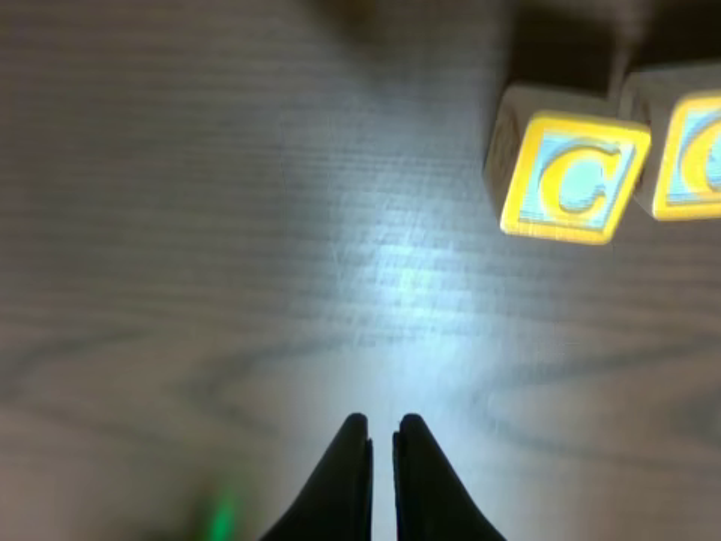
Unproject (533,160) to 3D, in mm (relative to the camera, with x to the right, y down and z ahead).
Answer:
(41, -26, 114)

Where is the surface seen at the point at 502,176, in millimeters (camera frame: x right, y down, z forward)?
(37, -24, 125)

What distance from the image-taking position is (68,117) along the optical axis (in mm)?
147

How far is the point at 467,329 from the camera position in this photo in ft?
0.594

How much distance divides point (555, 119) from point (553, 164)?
0.035 ft

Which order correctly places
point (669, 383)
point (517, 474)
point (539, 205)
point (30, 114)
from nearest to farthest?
point (539, 205), point (30, 114), point (669, 383), point (517, 474)

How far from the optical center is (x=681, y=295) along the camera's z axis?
0.166m

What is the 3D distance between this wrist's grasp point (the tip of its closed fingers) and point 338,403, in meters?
0.115

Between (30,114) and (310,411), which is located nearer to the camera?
(30,114)

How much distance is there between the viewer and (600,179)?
115 mm

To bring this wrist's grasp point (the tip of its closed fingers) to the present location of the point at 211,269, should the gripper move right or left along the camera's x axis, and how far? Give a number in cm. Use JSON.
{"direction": "left", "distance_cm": 5.5}

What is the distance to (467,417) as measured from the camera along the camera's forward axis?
0.207 metres

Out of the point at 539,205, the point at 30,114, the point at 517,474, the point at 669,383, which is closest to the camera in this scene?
the point at 539,205

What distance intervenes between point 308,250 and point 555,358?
10.3 centimetres

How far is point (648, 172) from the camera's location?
0.116 meters

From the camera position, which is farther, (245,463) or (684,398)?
(245,463)

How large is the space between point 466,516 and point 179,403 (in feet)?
0.591

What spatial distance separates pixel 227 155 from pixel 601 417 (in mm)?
180

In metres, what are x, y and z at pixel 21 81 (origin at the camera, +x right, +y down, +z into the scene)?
(-0.097, -0.054, 0.143)

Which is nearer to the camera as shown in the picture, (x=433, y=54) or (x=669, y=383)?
(x=433, y=54)

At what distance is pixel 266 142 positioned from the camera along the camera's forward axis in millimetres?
147

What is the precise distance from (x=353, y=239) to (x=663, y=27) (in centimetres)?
10.5

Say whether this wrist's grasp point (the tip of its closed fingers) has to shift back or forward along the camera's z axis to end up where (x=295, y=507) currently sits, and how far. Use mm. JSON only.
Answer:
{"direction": "back", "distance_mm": 31}

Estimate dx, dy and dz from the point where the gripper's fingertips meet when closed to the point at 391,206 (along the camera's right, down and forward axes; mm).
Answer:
(7, -54, 61)

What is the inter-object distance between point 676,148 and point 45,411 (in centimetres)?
26.0

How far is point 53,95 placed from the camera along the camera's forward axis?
144 millimetres

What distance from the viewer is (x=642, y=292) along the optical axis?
167mm
